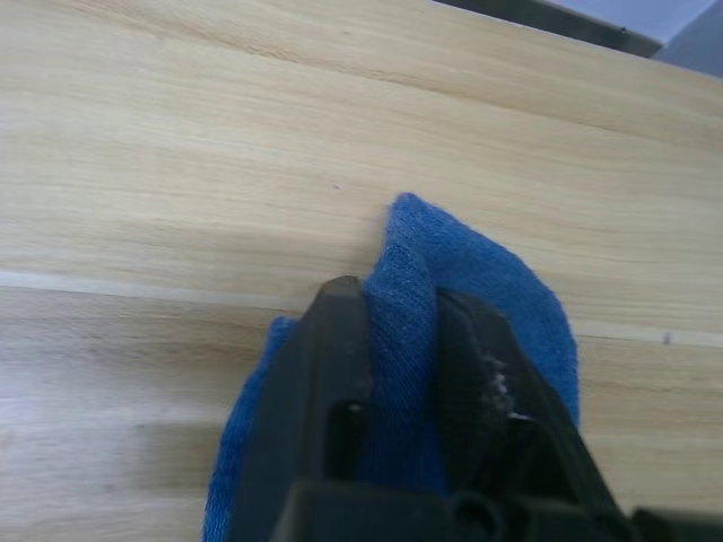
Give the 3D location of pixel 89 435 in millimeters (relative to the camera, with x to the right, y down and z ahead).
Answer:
(-58, 36, 94)

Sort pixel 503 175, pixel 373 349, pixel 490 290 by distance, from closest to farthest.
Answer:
pixel 373 349 → pixel 490 290 → pixel 503 175

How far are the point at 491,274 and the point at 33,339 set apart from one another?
0.110 metres

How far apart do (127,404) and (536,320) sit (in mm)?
99

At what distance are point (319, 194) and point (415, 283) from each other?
5.4cm

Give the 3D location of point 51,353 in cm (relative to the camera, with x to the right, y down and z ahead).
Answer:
(-6.9, 1.9, 9.8)

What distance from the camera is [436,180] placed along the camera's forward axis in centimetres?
14.7

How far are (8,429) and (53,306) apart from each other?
2.7 cm

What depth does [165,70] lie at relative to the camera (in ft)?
0.430

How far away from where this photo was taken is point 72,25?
0.128m

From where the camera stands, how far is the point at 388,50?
15.9 cm

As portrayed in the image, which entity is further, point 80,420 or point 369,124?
point 369,124

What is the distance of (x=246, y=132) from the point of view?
5.18 inches

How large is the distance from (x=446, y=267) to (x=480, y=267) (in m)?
0.010

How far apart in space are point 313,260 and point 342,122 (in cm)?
4.9

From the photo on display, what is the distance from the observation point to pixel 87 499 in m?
0.089

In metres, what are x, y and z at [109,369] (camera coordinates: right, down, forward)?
(-0.057, 0.023, 0.100)

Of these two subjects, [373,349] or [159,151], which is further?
[159,151]

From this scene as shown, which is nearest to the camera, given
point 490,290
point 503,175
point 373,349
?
point 373,349

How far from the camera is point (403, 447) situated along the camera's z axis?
78 mm

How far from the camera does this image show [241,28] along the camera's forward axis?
5.68 inches

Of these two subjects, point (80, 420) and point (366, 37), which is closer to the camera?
point (80, 420)

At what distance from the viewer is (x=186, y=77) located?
133 mm
